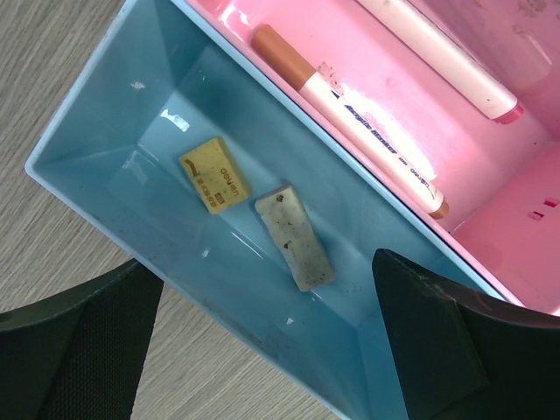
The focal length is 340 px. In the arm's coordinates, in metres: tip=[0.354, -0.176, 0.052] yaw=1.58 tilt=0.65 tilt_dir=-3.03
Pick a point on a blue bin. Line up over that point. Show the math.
Blue bin: pixel (114, 149)
Spot straight below the gripper: (277, 235)
Offset right in the picture: about -0.073 m
Offset up in the picture: about 0.044 m
Picture right, in the arm's axes = (cos(yaw), sin(yaw)) = (cos(1.58), sin(1.58)) = (-0.009, 1.000)
Picture up, in the arm's axes = (-sin(yaw), cos(yaw)) = (-1.000, -0.009)
Move = offset right * picture right + offset up * picture up = -0.073 * (-0.009, 1.000) + 0.044 * (-1.000, -0.009) = (-0.043, -0.073) m
Target = tip + move = (0.354, -0.176) + (-0.043, -0.073) = (0.311, -0.249) m
Length of the move = sqrt((-0.043)^2 + (-0.073)^2) = 0.085 m
Already lined up (within 0.02 m)? 0.085 >= 0.02, so no
